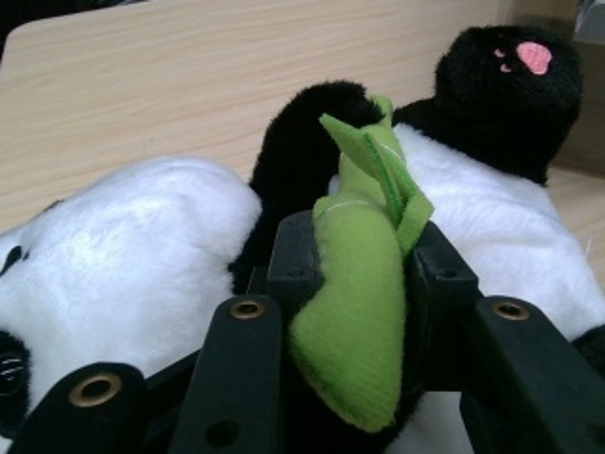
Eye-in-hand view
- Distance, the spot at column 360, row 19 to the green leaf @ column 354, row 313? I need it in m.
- 0.364 m
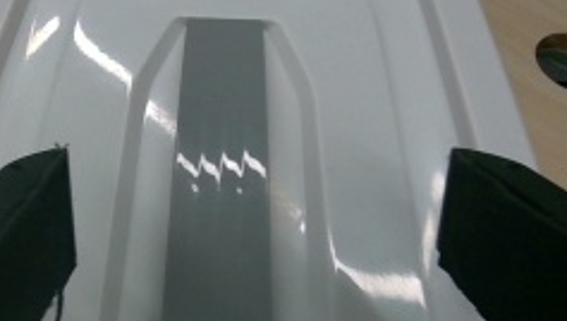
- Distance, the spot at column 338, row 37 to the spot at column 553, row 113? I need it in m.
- 0.135 m
